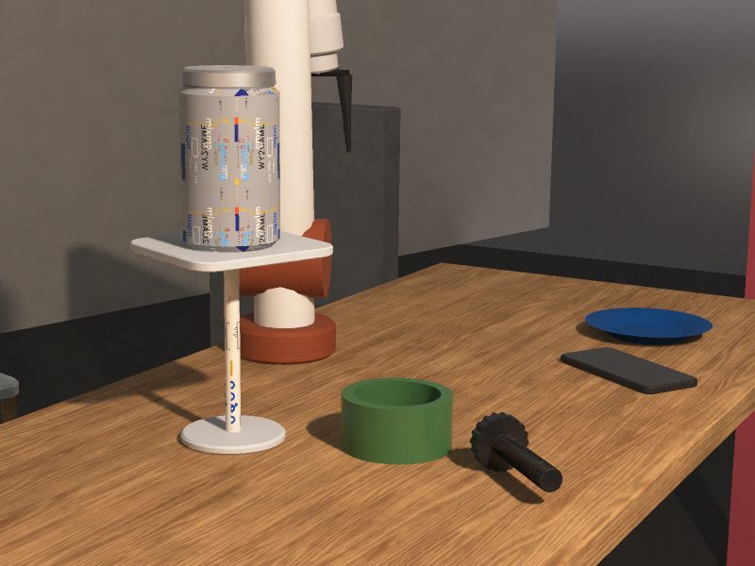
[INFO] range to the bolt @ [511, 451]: 1.13 meters.
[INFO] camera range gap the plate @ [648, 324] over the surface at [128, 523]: 0.61 meters.
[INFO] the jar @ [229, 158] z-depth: 1.14 meters.
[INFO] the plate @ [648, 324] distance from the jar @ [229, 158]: 0.70 meters.
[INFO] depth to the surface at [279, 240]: 1.22 meters.
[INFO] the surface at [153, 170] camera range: 5.19 meters.
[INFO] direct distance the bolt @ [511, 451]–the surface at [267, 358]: 0.42 meters.
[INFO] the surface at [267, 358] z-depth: 1.48 meters.
